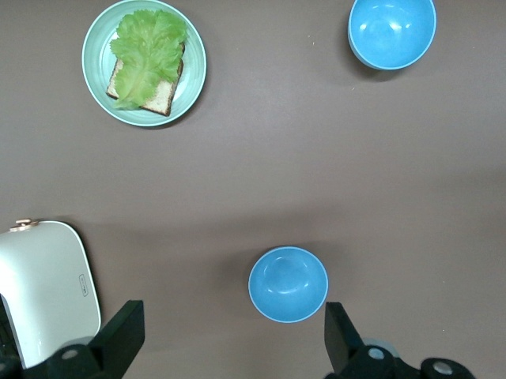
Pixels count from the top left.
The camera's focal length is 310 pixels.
Before the grasp: does the blue bowl @ <288, 280> fit within a 70 millimeters grip aperture? Yes or no?
Answer:
No.
So how far away from us is the blue bowl @ <288, 280> in this picture?
Answer:
560 millimeters.
